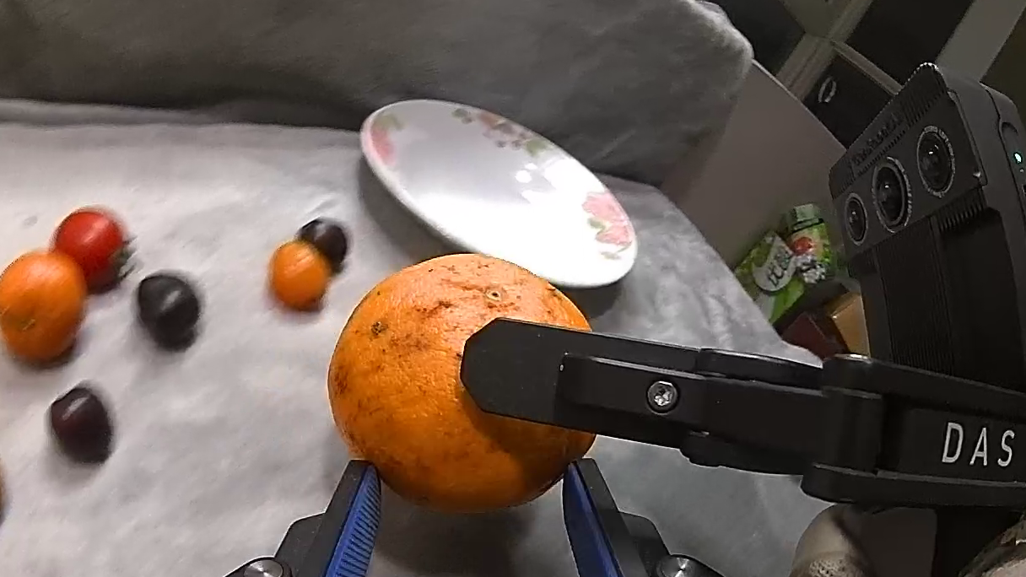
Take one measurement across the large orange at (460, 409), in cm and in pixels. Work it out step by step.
Actual size ≈ 6.3 cm
Edge pixels: (454, 256), (464, 511)
Apparent size = √((464 − 454)² + (511 − 256)²) = 255 px
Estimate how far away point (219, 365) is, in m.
0.174
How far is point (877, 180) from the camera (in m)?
0.121
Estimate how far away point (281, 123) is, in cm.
29.5
